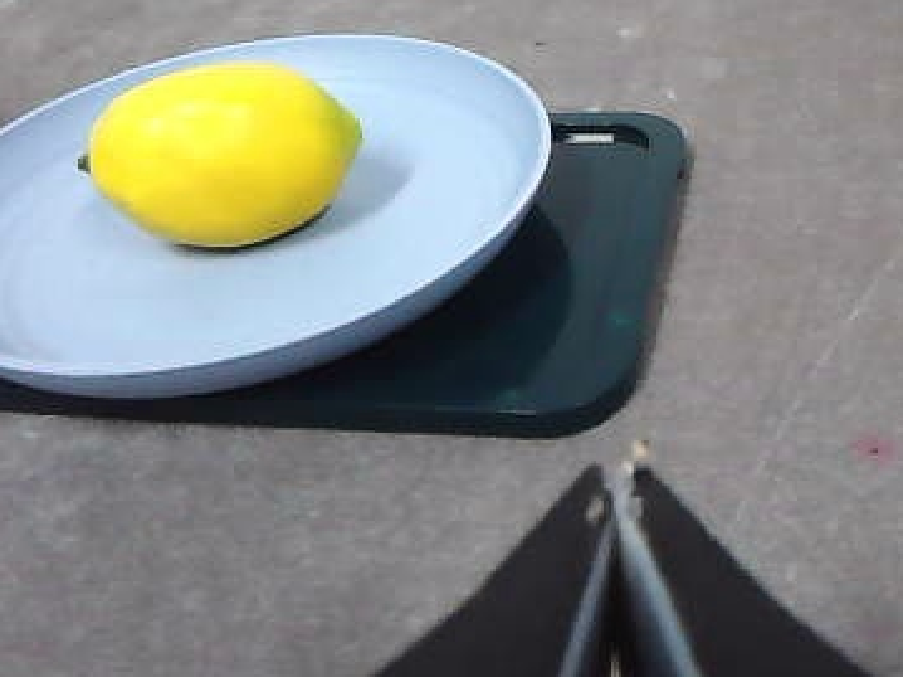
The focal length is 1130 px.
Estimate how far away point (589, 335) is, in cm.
31.7
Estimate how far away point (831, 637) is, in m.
0.239
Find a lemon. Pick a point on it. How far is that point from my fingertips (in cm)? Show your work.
Where the fingertips would meet: at (625, 548), depth ~ 12.3 cm
Lemon: at (230, 152), depth ~ 33.1 cm
Ahead = object depth - fingertip depth = 33.1 - 12.3 = 20.8 cm
Right of the fingertips ~ -11.3 cm
Down from the fingertips ~ -6.6 cm
Straight-line distance = sqrt(ahead**2 + right**2 + down**2) = sqrt(20.8**2 + (-11.3)**2 + (-6.6)**2) = 24.6 cm
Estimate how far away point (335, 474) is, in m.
0.291
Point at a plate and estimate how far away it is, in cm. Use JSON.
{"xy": [18, 268], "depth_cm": 35.7}
